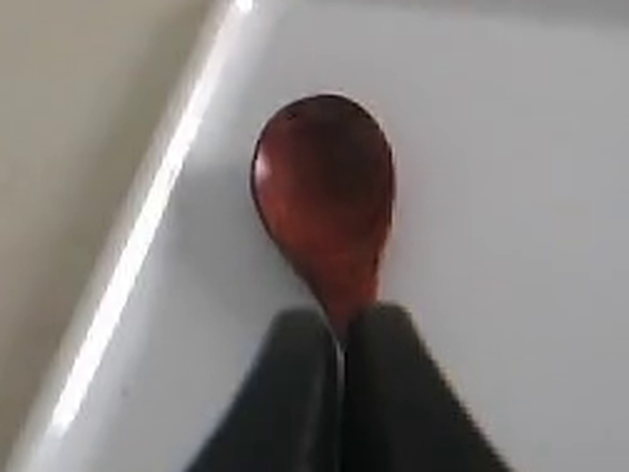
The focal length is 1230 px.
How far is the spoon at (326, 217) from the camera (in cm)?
34.1
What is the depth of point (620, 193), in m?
0.346
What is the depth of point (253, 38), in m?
0.408
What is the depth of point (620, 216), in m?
0.341
